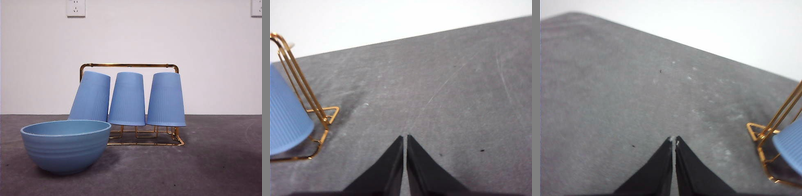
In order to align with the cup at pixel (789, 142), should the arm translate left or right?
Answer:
right
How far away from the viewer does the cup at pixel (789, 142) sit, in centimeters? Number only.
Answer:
26.5
